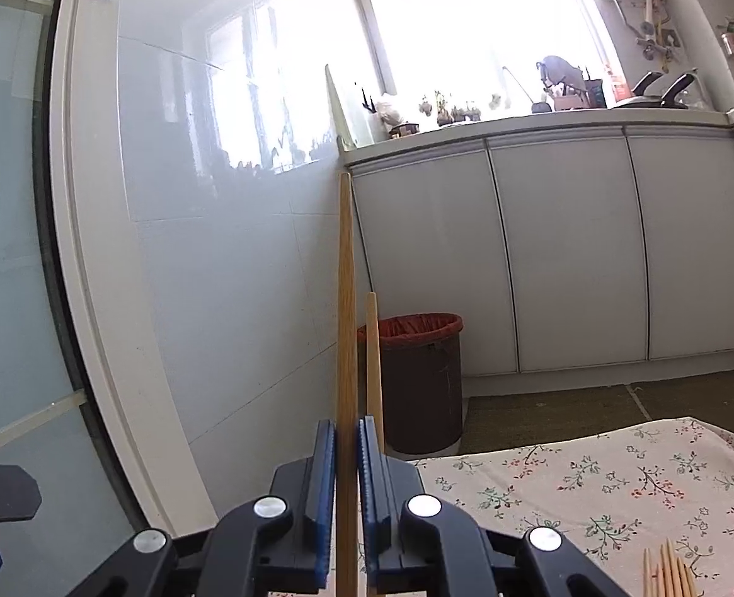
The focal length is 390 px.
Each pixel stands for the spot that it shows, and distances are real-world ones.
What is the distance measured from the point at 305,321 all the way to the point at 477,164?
24.01 inches

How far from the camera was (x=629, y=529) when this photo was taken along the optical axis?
0.704 feet

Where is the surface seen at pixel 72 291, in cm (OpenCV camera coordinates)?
(-21.7, -1.1, 22.9)

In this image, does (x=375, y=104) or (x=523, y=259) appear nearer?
(x=523, y=259)

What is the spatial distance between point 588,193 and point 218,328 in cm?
92.6

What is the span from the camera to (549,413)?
91.2 centimetres

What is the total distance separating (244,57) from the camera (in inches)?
26.45

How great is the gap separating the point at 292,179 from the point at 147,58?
0.417 meters

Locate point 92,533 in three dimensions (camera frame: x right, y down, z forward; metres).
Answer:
(-0.216, 0.179, 0.207)

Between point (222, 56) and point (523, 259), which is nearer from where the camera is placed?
point (222, 56)

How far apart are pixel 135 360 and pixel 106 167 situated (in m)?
0.170

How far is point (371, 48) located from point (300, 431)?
1755mm

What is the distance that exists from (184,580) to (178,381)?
454 mm

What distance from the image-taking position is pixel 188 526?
0.288 m

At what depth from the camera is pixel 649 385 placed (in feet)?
2.931

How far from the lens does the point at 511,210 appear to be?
96.0 cm

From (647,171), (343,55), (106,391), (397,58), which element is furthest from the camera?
(397,58)

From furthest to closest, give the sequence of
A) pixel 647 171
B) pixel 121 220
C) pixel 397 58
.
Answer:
pixel 397 58, pixel 647 171, pixel 121 220

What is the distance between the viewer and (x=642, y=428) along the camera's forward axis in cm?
32.1

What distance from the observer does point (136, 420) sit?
26.6 cm

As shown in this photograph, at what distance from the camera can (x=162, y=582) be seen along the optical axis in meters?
0.050

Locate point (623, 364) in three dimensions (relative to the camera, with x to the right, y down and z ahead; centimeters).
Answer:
(73.6, 16.6, 92.6)

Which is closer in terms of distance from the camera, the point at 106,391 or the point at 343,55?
the point at 106,391
